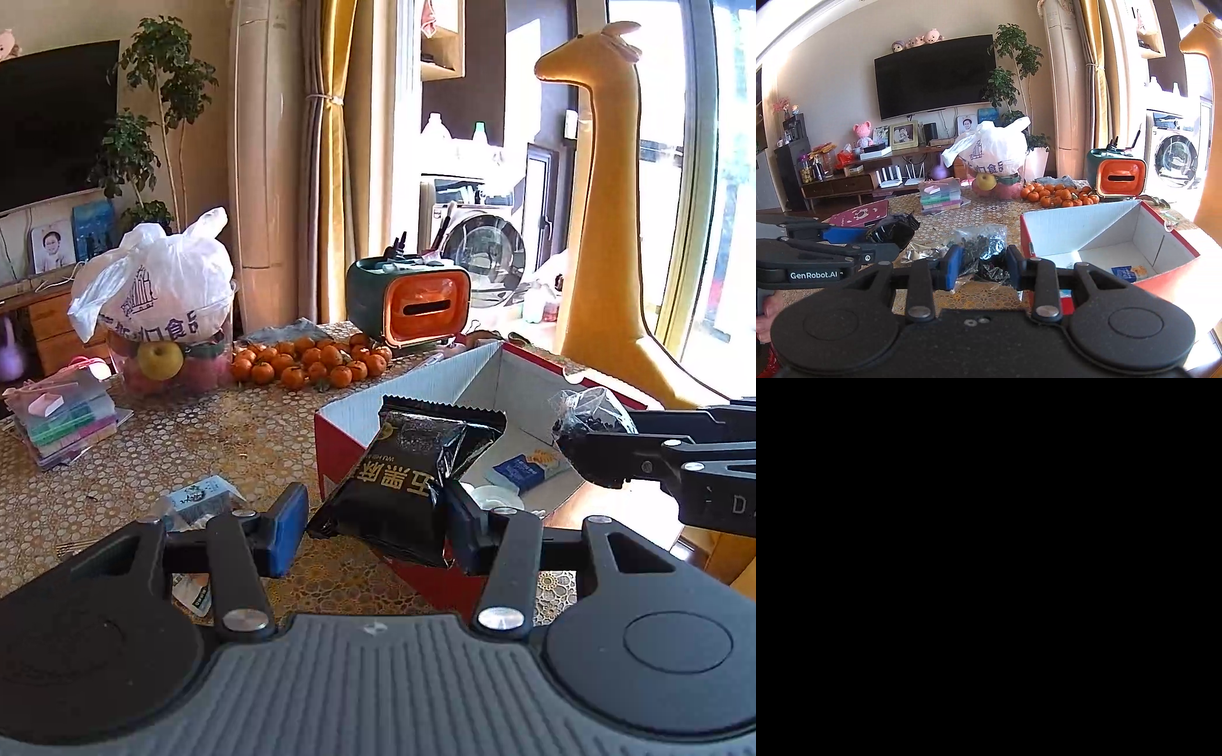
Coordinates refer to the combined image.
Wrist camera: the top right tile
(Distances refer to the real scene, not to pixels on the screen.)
Can you measure the point at [1043, 183] to the point at [987, 100]?
1348 millimeters

is the camera less than 800 millimeters away from the point at [1111, 254]
Yep

Judging from the image, how far is the point at [1031, 196] from the point at [1111, 254]?
329 millimeters

The point at [1085, 38]: less than 2000 millimeters from camera?
Yep

Which lies at a shorter distance from the camera: the point at [1069, 221] or the point at [971, 152]?
The point at [1069, 221]

